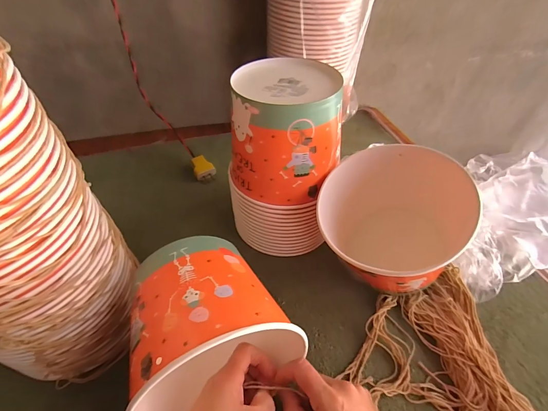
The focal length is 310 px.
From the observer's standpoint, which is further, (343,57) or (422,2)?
(422,2)

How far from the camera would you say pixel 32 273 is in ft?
0.803

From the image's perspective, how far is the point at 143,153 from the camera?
0.677 metres

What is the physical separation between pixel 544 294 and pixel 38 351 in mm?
605

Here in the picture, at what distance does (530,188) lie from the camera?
0.464 m

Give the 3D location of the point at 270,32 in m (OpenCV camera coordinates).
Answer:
(-0.006, -0.317, 0.557)

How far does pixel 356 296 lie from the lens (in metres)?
0.422

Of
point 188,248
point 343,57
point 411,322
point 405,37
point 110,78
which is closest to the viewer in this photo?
point 188,248

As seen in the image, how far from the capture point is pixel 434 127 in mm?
932

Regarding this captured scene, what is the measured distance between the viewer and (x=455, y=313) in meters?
0.379

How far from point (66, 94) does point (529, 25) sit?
1128 millimetres

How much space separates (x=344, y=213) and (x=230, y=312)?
23.4 centimetres

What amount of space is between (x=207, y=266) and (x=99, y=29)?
1.780ft

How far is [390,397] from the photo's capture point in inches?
13.15

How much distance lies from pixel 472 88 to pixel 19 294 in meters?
1.082

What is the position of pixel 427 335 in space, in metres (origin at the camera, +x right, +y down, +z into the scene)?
(0.188, 0.159, 0.374)

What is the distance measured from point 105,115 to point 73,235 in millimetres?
510

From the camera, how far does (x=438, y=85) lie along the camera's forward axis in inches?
33.10

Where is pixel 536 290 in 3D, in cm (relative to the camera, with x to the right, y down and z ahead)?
(36.1, 11.6, 41.9)

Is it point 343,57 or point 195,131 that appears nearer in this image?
point 343,57

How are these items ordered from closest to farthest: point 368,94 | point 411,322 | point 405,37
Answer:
point 411,322
point 405,37
point 368,94

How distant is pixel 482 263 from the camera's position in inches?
16.42

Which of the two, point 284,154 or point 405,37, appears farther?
point 405,37
